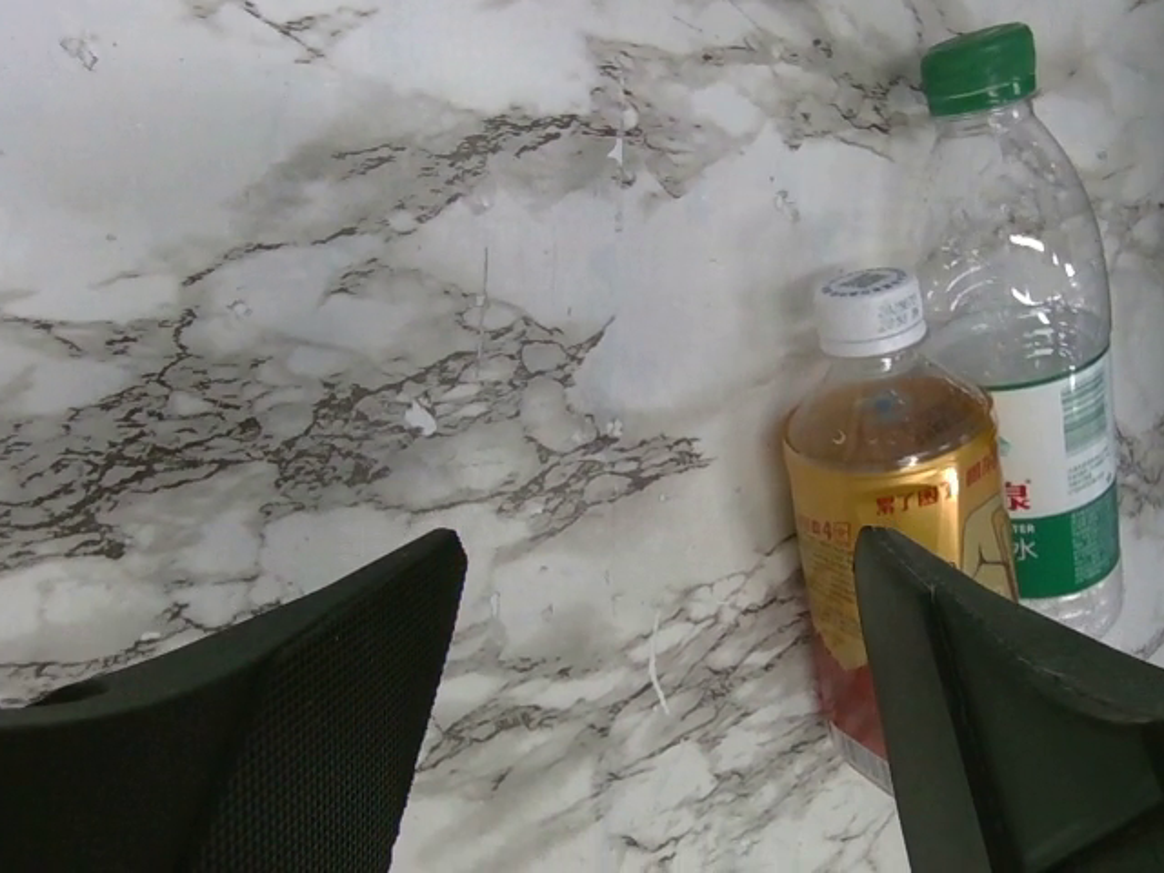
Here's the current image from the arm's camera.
the blue-topped white cap at x=872, y=326 measured width ... 29 millimetres
farther target (the bottle at x=888, y=431, the green label at x=1070, y=541) ... The green label
depth reading for the green cap at x=979, y=64 ... 223 millimetres
distance camera to the blue-topped white cap at x=872, y=326 ... 219 millimetres
